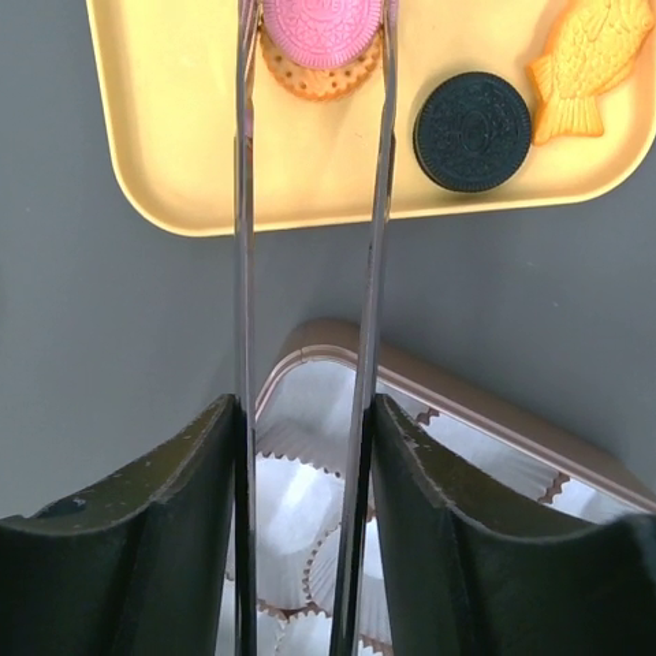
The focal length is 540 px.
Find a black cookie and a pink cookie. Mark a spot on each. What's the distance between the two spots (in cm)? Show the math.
Black cookie: at (472, 135), depth ≈ 21.2 cm
Pink cookie: at (323, 34), depth ≈ 20.0 cm
Difference across the image ≈ 6.8 cm
Depth difference = 21.2 - 20.0 = 1.2 cm
Distance = sqrt(difference across the image^2 + depth difference^2) = sqrt(6.8^2 + 1.2^2) = 6.9 cm
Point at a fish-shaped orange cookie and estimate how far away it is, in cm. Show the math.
Pixel: (596, 40)
Opposite edges: (545, 50), (617, 84)
Span in the image = sqrt((617 - 545)^2 + (84 - 50)^2) = 80 px
Physical span ≈ 3.2 cm
Distance = focal length * physical span / span in the image = 540 * 3.2 / 80 = 21.6 cm
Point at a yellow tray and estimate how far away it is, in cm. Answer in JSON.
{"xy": [164, 53], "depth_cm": 22.0}
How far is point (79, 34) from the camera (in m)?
0.221
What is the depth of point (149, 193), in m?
0.229
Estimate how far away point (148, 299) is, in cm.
24.5
